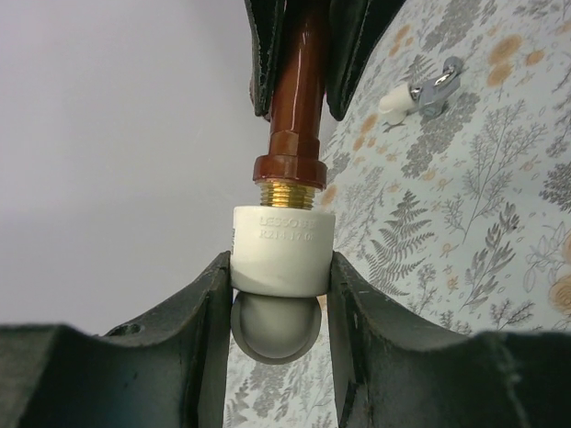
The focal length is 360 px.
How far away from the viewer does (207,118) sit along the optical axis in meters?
0.67

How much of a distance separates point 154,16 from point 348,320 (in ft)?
2.23

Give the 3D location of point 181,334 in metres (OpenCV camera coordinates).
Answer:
(-0.020, 0.024, 0.071)

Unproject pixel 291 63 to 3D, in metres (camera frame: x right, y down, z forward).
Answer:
(0.002, -0.053, 0.126)

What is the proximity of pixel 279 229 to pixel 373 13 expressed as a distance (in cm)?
7.7

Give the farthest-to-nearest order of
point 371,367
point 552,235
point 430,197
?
point 430,197 > point 552,235 > point 371,367

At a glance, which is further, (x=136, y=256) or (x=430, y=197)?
(x=136, y=256)

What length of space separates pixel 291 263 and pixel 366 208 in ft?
1.39

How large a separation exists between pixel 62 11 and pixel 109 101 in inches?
5.73

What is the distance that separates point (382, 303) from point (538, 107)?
375 millimetres

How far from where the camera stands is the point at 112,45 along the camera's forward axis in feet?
1.95

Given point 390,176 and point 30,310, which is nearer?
point 390,176

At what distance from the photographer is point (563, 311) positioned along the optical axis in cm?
25.9

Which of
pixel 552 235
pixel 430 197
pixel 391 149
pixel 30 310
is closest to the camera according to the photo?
pixel 552 235

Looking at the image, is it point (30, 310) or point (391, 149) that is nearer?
point (391, 149)

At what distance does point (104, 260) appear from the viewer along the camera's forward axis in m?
0.64

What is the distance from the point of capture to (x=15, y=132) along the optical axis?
562 millimetres

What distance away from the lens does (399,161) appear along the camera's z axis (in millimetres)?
511

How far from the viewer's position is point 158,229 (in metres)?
0.66

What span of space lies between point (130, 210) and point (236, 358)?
0.33m

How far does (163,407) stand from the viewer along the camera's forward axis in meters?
0.06

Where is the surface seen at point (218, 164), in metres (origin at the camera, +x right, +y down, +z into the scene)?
(-0.127, -0.093, 0.686)

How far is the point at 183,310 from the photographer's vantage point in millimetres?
87
